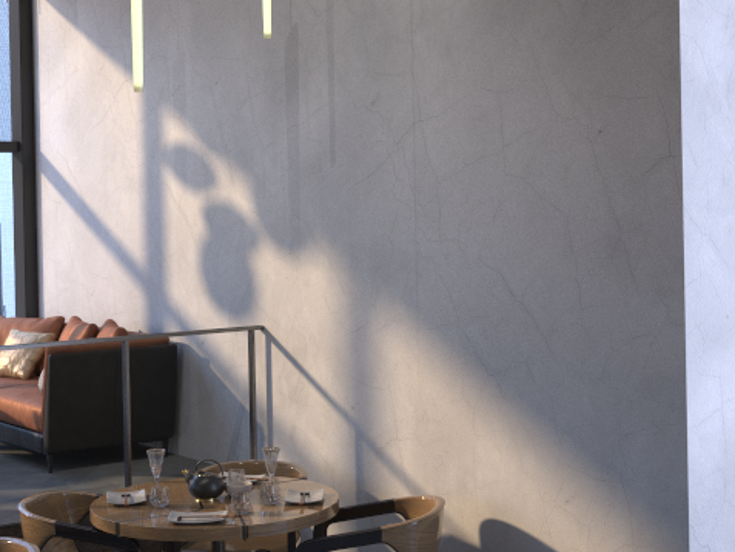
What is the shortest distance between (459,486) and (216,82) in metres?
2.94

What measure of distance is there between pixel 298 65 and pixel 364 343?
5.04 ft

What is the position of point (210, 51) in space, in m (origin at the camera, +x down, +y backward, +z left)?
(-1.31, -7.94, 0.92)

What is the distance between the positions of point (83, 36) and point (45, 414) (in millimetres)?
2823

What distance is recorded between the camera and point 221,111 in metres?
7.87

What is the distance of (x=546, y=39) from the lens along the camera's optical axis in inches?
224

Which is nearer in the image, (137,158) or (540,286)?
(540,286)

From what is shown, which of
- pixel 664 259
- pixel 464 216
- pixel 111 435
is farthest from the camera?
pixel 111 435

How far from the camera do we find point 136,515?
583 cm

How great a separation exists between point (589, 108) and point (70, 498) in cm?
300

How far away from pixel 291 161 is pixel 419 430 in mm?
1690

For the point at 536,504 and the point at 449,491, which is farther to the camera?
the point at 449,491

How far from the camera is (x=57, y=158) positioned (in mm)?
9755

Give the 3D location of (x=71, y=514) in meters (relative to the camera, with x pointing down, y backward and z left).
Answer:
(1.11, -6.44, 1.38)

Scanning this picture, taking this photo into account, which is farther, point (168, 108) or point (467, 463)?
point (168, 108)

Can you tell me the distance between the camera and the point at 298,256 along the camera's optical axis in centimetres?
729

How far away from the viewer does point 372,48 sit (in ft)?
21.9

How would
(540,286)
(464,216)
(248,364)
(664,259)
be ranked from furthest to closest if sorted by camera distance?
(248,364), (464,216), (540,286), (664,259)

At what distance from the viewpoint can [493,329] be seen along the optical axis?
604 cm

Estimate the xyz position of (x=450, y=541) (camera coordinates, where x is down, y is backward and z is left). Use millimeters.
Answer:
(1224, -6360, -384)

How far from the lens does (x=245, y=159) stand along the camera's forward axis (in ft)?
25.2

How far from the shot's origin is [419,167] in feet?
21.0

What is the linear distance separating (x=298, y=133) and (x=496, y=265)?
5.58ft
